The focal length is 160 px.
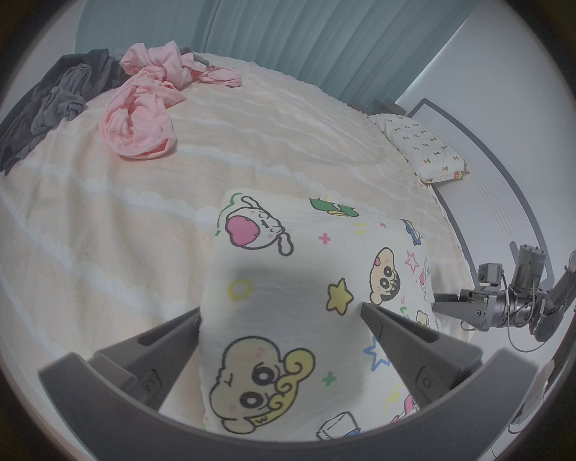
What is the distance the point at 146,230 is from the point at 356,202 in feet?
0.825

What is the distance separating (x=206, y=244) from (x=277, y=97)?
40.5cm

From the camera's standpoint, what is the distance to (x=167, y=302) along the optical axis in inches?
3.17

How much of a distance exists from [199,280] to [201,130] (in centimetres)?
19.0

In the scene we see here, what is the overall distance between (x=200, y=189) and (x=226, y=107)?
0.205 meters

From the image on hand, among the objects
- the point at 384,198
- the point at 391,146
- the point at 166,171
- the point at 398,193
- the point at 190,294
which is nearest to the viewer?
the point at 190,294

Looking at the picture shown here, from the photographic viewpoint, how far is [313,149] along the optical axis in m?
0.243

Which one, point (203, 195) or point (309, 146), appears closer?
point (203, 195)

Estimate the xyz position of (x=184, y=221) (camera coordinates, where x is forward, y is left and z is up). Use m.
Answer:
(0.112, 0.083, 0.007)

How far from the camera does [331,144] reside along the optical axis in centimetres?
29.1

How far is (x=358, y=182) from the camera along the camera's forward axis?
9.95 inches

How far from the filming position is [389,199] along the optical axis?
288 mm

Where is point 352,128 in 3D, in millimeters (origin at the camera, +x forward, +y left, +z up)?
(485, -242, 377)

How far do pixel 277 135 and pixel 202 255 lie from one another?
21.2cm

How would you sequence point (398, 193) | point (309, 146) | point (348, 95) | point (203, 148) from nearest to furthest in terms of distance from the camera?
point (203, 148) < point (309, 146) < point (398, 193) < point (348, 95)

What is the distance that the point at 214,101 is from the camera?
0.730ft

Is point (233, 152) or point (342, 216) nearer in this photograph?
point (342, 216)

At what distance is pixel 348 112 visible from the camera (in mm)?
686

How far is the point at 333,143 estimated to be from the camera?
0.986 ft

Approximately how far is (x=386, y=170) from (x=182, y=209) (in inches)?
19.03

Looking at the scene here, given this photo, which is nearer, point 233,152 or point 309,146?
point 233,152

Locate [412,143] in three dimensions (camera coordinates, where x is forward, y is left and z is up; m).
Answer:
(0.651, -0.705, 0.487)

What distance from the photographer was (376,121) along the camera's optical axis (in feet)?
2.717
